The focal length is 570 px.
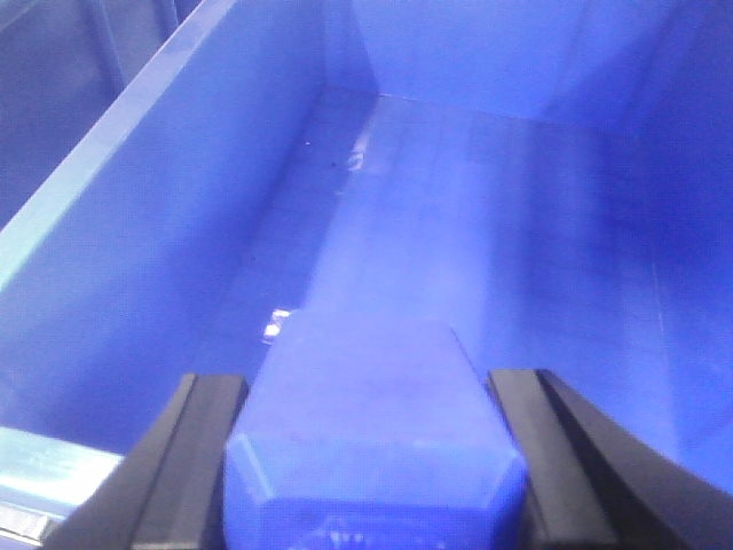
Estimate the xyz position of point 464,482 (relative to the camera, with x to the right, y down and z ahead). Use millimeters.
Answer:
(12, 29, 73)

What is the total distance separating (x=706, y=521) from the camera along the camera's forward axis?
6.3cm

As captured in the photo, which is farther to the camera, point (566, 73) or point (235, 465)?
point (566, 73)

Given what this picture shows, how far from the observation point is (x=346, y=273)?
418 millimetres

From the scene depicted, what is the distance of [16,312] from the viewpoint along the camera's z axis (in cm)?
21.4

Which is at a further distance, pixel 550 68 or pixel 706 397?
pixel 550 68

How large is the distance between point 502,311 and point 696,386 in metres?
0.12

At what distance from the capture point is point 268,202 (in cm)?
45.7

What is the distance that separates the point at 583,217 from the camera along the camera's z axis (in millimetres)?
470

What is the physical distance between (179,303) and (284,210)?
143 mm

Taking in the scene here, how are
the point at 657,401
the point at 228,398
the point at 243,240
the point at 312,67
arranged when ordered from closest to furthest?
the point at 228,398 → the point at 657,401 → the point at 243,240 → the point at 312,67

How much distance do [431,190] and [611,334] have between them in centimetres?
17.9

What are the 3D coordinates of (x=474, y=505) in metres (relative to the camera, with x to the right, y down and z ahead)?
(0.013, 0.031, 0.072)

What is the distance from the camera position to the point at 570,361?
38.1 cm

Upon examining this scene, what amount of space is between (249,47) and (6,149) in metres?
0.17

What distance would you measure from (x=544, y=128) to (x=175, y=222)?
368 mm

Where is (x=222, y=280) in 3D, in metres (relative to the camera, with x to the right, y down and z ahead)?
(-0.100, 0.015, 0.392)

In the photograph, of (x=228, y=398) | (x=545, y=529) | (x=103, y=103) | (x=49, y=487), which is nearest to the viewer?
(x=545, y=529)

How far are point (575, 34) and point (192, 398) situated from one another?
1.604 ft

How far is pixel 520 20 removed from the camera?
1.600 feet

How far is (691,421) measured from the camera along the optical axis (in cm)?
34.5

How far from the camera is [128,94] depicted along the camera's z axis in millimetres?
277

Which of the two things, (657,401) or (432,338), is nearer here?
(432,338)
